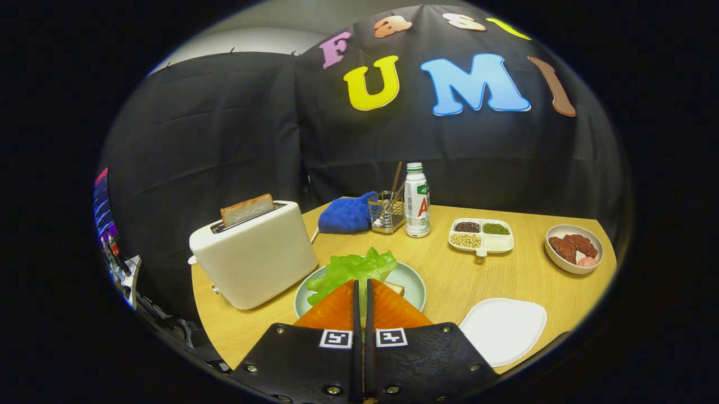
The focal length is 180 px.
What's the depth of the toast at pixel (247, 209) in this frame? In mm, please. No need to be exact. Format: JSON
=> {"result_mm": 293}
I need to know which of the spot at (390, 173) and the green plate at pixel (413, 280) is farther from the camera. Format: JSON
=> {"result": "spot at (390, 173)"}
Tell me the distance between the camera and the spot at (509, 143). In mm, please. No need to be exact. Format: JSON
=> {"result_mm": 418}
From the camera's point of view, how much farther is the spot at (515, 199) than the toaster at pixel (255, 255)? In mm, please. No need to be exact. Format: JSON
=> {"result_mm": 225}
